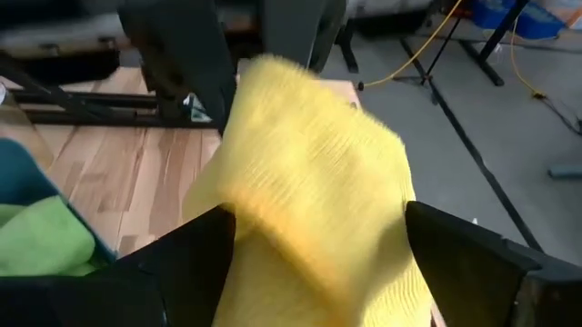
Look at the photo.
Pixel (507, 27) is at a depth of 2.82 m.
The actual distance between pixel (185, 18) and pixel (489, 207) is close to 2.10 m.
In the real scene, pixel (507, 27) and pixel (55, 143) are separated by 3.60 m, point to point.
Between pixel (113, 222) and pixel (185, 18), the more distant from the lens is pixel (113, 222).
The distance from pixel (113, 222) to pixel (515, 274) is 0.49 m.
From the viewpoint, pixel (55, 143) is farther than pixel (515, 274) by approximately 0.45 m.
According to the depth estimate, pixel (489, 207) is 1.78 m from the camera.
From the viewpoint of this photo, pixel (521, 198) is 1.87 m away.
